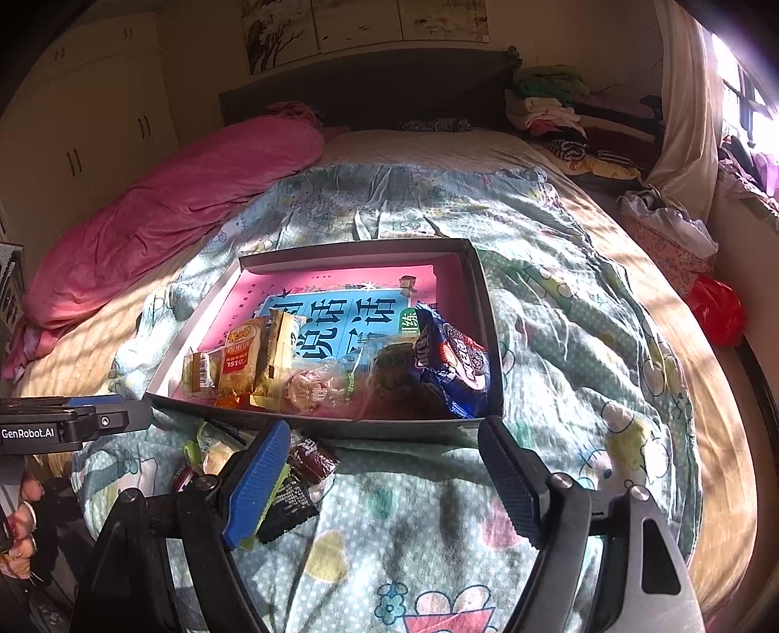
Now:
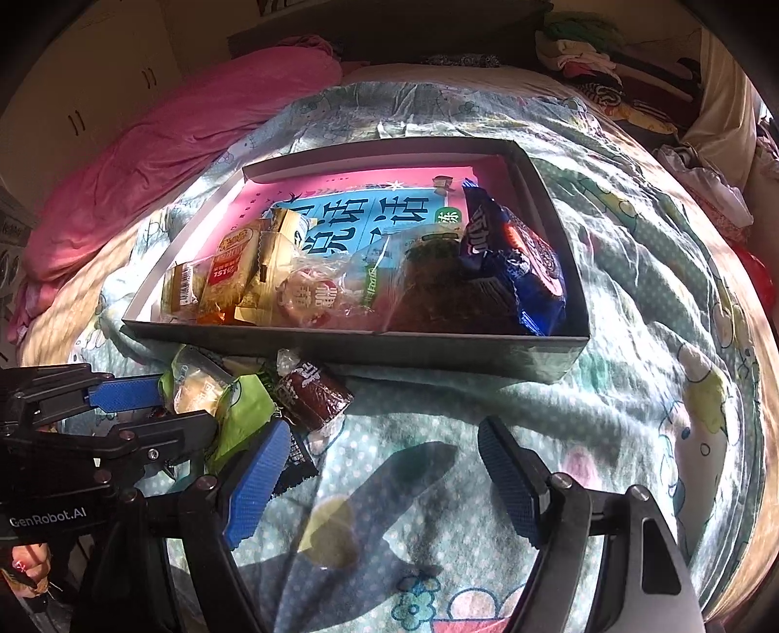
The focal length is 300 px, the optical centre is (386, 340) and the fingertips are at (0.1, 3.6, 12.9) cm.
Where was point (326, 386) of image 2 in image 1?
[322, 454]
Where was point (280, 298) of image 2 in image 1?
[286, 393]
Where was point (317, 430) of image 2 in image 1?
[315, 484]
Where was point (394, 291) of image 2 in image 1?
[366, 389]
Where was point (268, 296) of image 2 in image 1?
[275, 388]
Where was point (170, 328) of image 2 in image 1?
[191, 405]
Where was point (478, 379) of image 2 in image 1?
[427, 447]
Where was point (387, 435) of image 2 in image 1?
[365, 488]
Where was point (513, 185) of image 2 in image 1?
[466, 280]
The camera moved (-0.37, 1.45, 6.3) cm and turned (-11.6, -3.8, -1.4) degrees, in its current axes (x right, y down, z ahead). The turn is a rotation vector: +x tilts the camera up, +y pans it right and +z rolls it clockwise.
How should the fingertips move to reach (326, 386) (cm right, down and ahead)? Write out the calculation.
Same point in image 1: (322, 454)
Lens distortion: too large to triangulate
Estimated depth ≈ 13.1 cm
Right of the camera = (x - centre x) × depth / focal length = (326 - 386) × 13.1 / 300 = -2.6 cm
Down from the camera = (y - centre y) × depth / focal length = (386 - 340) × 13.1 / 300 = 2.0 cm
From the fingertips = (right, down, depth) - fingertips = (-2.6, 2.0, 13.1) - (0.1, 3.6, 12.9) = (-2.7, -1.6, 0.2) cm
Between the fingers? maybe
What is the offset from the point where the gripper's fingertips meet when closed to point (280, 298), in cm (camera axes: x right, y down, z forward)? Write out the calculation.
Same point in image 1: (286, 393)
Lens distortion: too large to triangulate
Estimated depth ≈ 13.7 cm
Right of the camera ≈ -5.1 cm
Down from the camera ≈ -2.0 cm
From the fingertips = (right, down, depth) - fingertips = (-5.1, -2.0, 13.7) - (0.1, 3.6, 12.9) = (-5.2, -5.6, 0.8) cm
Between the fingers? no
